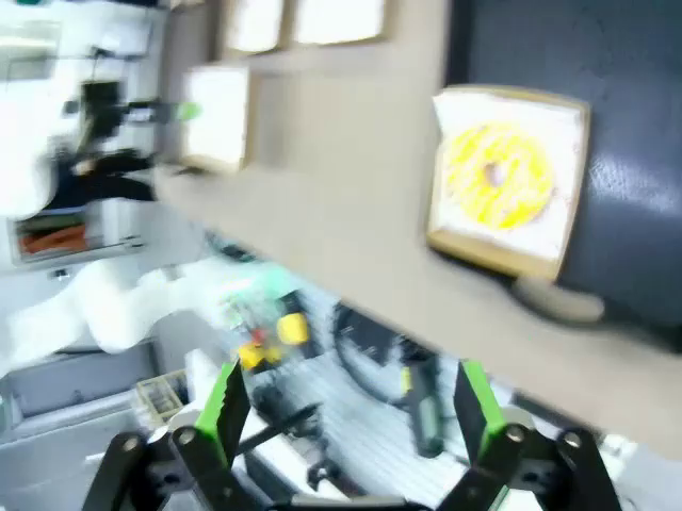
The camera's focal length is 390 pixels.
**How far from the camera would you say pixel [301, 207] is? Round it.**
About 53 centimetres.

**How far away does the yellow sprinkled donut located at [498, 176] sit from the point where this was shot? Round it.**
About 29 centimetres.

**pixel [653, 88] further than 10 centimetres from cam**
Yep.

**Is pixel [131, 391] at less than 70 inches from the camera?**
Nope.

